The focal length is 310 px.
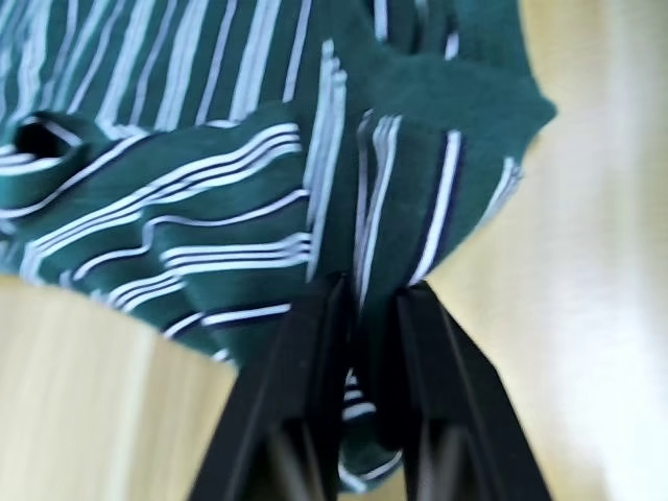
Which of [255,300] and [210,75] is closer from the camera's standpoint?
[255,300]

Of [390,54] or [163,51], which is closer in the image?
[390,54]

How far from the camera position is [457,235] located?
0.295 feet

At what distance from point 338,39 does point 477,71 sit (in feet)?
0.188

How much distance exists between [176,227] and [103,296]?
0.049 m

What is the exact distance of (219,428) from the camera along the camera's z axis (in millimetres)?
55

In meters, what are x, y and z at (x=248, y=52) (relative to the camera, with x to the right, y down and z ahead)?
(-0.041, -0.096, 0.141)

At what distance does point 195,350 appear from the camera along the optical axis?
0.394ft

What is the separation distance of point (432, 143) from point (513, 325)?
0.215ft

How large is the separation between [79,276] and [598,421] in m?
0.199

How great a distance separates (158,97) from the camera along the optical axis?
146 mm

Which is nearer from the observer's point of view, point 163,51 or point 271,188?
point 271,188

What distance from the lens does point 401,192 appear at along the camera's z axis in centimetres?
8.5

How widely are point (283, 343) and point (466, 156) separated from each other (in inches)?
2.83

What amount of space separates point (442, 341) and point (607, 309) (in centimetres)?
7.6

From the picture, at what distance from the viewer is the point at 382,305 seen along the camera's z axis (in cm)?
7.8

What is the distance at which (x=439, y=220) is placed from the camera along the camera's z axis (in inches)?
3.33

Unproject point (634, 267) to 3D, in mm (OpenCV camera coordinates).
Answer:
(95, 0, 102)

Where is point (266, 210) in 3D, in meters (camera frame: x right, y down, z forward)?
(-0.027, -0.021, 0.114)

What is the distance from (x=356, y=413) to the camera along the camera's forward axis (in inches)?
3.09

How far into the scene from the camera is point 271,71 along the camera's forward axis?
0.133 m
